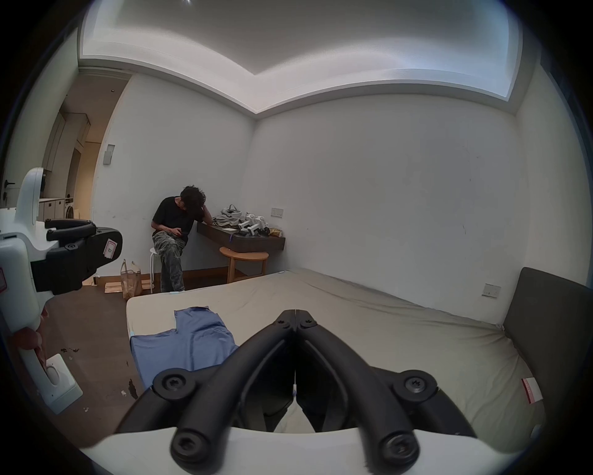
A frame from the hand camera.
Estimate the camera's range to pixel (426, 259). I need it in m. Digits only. 1.094
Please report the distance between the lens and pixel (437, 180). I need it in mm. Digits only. 1027
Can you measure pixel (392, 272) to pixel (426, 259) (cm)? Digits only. 29.9
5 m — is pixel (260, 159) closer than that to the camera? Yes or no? Yes.
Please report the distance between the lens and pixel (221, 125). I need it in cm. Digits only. 188.0
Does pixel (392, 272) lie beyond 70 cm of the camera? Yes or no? Yes.
